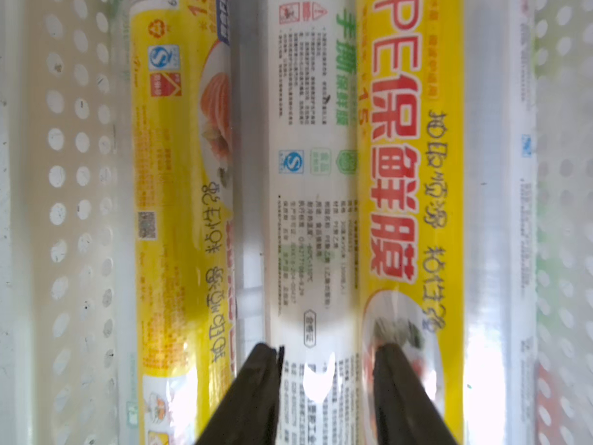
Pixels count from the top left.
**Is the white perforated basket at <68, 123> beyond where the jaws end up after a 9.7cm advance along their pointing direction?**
No

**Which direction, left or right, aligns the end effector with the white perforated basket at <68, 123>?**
Left

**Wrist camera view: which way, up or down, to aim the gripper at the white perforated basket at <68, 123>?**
Up

